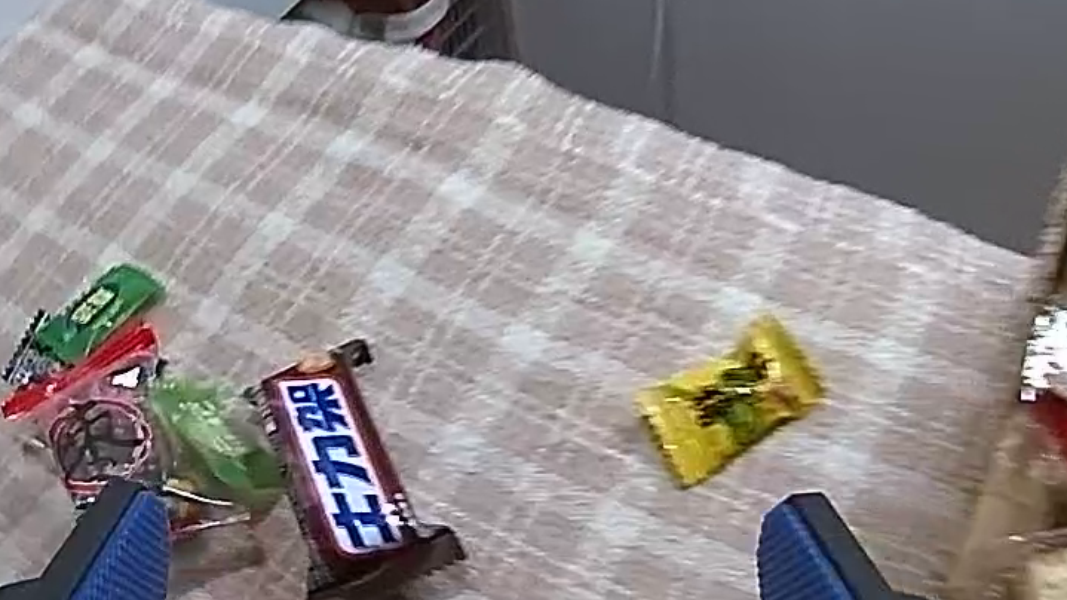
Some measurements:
From the camera's perspective, is 'to the right of the yellow packet at pixel (727, 395)' a wrong description of where the green packet at pixel (101, 306) is? -> Yes.
If the robot pushed the yellow packet at pixel (727, 395) sideways toward the green packet at pixel (101, 306), would it push to the left or right, as seen by the camera? -> Left.
